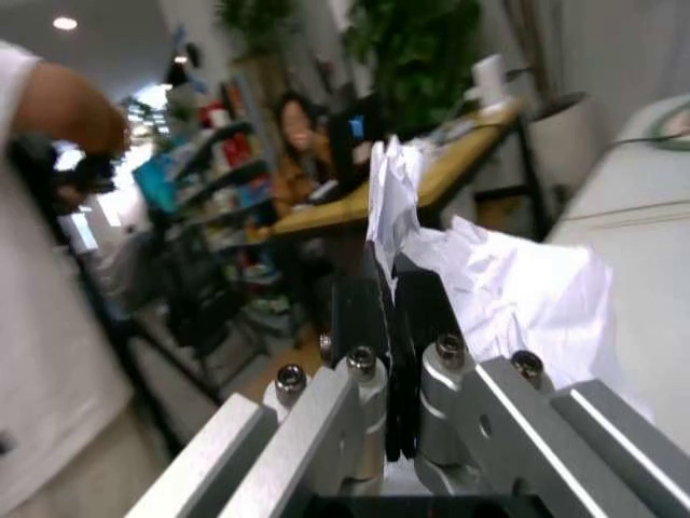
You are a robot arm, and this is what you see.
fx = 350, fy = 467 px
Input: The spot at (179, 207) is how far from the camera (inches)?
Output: approx. 135.2 in
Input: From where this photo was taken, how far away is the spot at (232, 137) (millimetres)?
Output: approx. 2575 mm
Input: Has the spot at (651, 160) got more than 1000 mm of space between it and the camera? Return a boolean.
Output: false
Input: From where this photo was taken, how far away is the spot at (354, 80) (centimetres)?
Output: approx. 270.0 cm
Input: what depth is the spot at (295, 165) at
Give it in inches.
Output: approx. 78.7 in
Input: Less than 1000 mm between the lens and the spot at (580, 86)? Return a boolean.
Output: false
